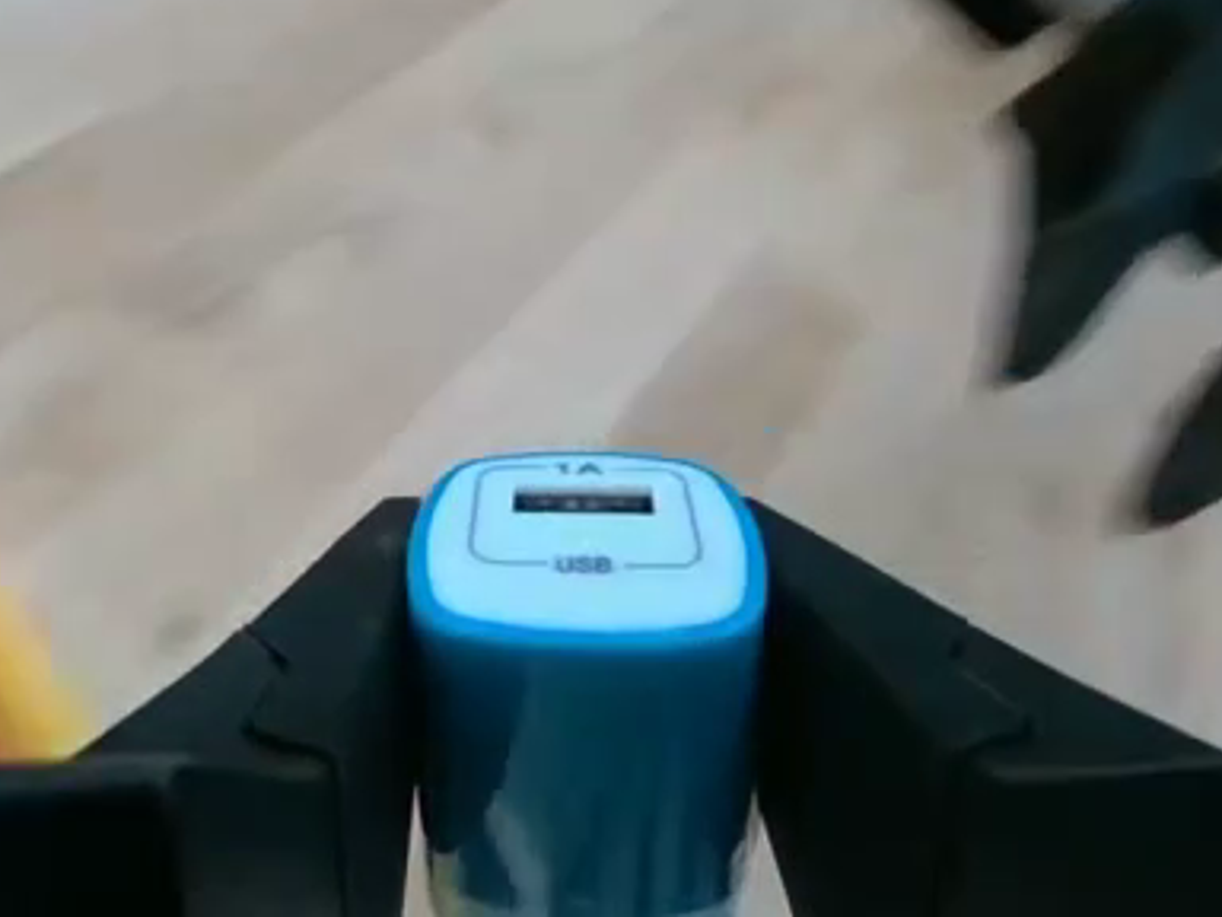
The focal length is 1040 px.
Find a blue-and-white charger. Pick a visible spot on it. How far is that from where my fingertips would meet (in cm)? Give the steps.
Where the fingertips would meet: pixel (562, 535), depth ≈ 11.0 cm
Blue-and-white charger: pixel (583, 632), depth ≈ 7.4 cm
Forward = object depth − fingertip depth = 7.4 − 11.0 = -3.6 cm
Right of the fingertips ≈ -0.2 cm
Down from the fingertips ≈ 0.1 cm
Distance = √(forward² + right² + down²) = √((-3.6)² + (-0.2)² + 0.1²) = 3.6 cm
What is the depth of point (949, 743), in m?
0.06
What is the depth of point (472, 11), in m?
0.40
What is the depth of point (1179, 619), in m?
0.34
